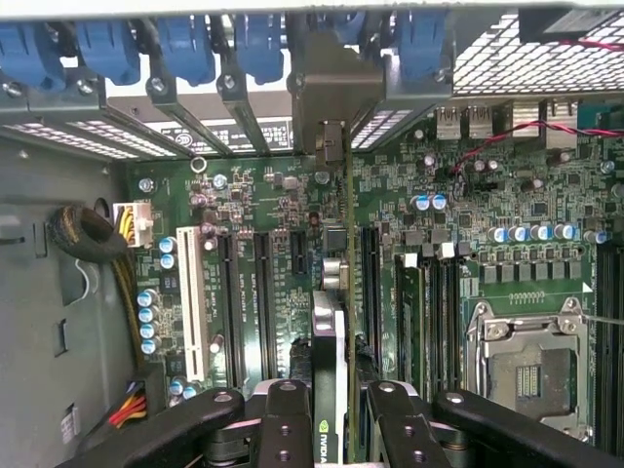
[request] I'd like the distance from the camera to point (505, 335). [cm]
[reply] Around 22.9 cm
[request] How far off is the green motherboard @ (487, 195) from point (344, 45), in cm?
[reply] Around 15.3 cm
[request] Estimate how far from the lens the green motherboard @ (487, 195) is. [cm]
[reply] Around 22.5 cm
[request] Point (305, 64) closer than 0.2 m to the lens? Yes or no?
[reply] Yes
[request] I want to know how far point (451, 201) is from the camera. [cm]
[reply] Around 22.5 cm
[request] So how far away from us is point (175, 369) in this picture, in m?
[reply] Around 0.221 m
